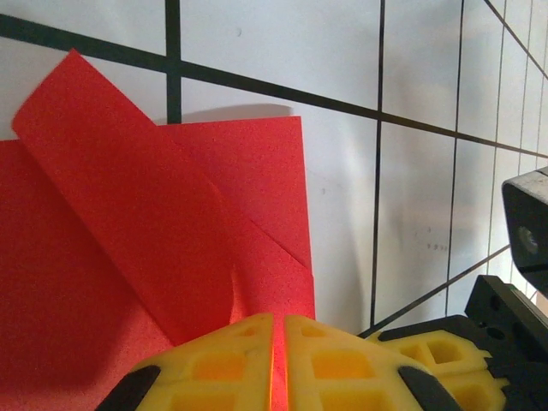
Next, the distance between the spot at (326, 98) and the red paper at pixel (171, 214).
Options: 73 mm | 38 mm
73 mm
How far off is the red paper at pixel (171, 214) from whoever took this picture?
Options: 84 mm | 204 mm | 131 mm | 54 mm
84 mm
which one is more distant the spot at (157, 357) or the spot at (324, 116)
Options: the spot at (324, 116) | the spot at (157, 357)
the spot at (324, 116)
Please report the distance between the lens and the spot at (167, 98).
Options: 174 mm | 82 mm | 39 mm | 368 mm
82 mm
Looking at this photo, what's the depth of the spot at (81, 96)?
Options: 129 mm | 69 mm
69 mm
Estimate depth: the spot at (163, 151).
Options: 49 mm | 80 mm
80 mm
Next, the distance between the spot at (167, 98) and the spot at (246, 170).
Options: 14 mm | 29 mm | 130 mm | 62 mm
29 mm
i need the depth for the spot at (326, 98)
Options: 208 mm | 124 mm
124 mm
